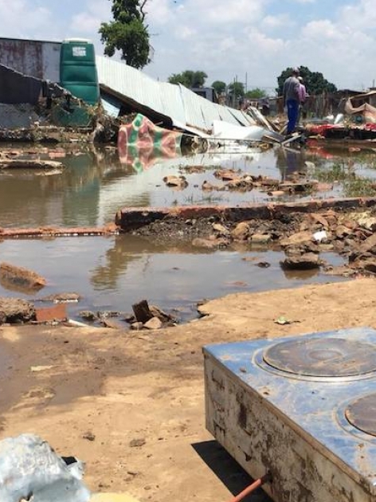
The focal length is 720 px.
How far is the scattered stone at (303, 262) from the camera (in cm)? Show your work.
Opposite edges: (280, 264), (321, 260)
Real size: about 36.9 cm
Apparent size = sqrt((321 - 280)^2 + (264 - 260)^2) = 41 px
Depth = focal length * real size / apparent size = 720 * 36.9 / 41 = 648.0 cm
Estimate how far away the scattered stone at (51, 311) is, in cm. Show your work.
Opposite edges: (34, 315), (67, 312)
Real size: about 21.9 cm
Apparent size = sqrt((67 - 34)^2 + (315 - 312)^2) = 33 px
Depth = focal length * real size / apparent size = 720 * 21.9 / 33 = 477.8 cm
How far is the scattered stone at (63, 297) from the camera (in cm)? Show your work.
Opposite edges: (38, 298), (81, 298)
Real size: about 31.9 cm
Apparent size = 81 - 38 = 43 px
Depth = focal length * real size / apparent size = 720 * 31.9 / 43 = 534.1 cm
